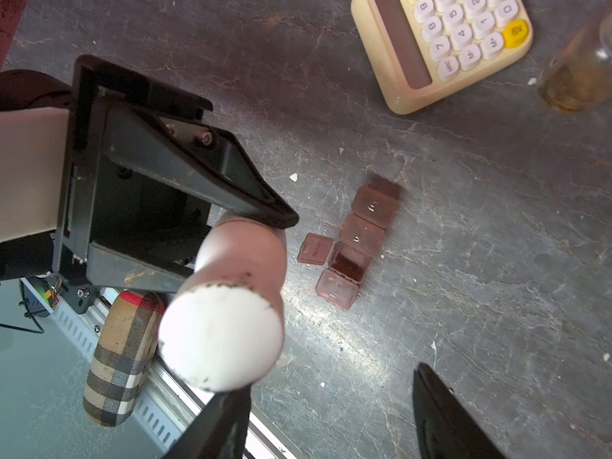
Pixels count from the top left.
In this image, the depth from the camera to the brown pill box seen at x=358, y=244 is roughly 27.1 cm.
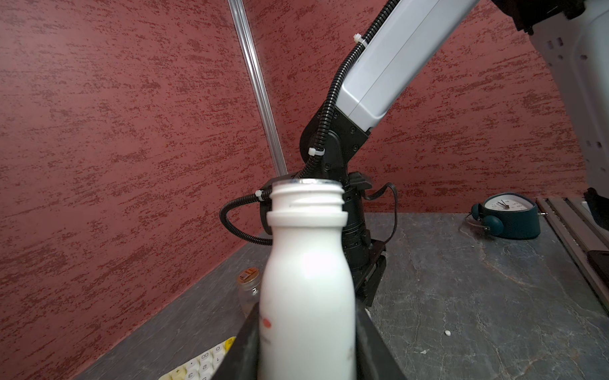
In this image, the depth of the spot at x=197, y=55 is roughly 63.4 cm.
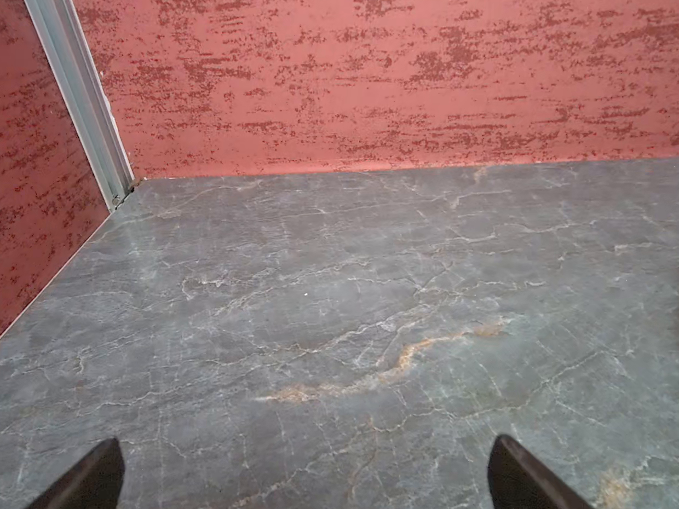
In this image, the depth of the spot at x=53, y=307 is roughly 28.7 cm.
